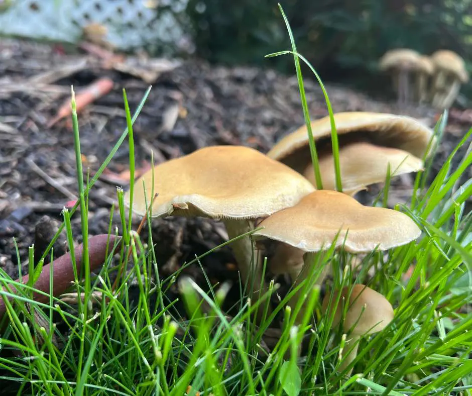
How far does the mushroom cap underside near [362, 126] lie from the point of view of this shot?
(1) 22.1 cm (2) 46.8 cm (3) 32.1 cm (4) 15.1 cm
1
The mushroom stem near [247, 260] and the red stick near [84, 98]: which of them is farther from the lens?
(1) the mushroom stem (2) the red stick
2
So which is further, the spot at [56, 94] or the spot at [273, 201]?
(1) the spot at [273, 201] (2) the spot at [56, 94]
2
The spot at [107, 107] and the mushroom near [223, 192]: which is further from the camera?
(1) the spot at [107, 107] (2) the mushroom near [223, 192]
1
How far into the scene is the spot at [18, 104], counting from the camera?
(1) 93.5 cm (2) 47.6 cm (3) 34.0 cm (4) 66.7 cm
3
